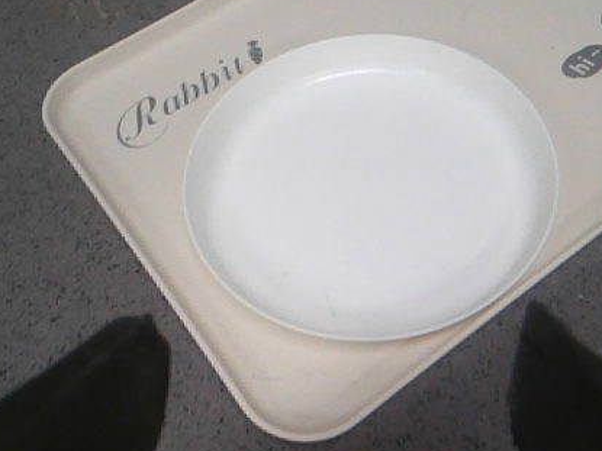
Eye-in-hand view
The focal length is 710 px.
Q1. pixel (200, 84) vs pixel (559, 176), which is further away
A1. pixel (200, 84)

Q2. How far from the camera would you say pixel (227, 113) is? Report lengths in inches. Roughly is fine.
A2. 15

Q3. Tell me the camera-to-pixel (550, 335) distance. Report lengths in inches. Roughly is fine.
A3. 4

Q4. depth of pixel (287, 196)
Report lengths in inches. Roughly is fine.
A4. 14

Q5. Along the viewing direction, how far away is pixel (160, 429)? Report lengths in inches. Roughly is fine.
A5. 4

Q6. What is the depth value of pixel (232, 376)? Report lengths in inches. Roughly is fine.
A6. 12

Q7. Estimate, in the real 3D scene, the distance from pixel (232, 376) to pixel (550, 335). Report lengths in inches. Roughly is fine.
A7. 9

